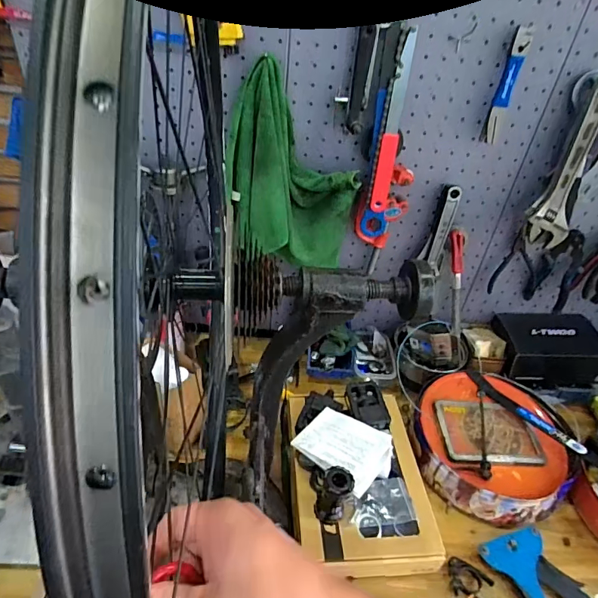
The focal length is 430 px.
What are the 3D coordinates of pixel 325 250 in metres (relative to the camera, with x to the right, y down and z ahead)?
(0.052, -0.098, 0.869)

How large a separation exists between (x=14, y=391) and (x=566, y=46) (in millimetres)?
977

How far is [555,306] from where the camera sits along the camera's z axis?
0.968 m

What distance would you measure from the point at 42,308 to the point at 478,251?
93.8cm

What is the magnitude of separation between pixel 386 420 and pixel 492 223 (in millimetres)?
452

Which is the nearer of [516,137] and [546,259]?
[516,137]

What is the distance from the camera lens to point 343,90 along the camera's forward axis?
739 millimetres

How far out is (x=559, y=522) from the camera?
78.1 centimetres

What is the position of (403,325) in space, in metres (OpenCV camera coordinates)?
(0.244, 0.062, 1.009)

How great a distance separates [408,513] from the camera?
2.287ft

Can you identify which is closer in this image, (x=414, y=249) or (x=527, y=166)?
(x=527, y=166)

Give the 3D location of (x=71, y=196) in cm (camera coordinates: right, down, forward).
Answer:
(-6.0, -2.7, 11.4)

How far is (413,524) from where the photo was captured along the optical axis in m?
0.688

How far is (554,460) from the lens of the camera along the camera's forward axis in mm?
809

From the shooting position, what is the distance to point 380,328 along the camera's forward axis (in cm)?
104.1

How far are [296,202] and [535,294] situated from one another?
1.957 ft

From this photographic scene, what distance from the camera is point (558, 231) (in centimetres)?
78.3

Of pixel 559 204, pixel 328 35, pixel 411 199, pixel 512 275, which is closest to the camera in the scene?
pixel 328 35

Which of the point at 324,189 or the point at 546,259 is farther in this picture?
the point at 546,259

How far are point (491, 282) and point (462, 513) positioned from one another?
19.00 inches

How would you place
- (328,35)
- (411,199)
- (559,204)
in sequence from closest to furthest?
(328,35), (559,204), (411,199)

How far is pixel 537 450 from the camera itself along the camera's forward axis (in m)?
0.812

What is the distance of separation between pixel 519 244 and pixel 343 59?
508 mm
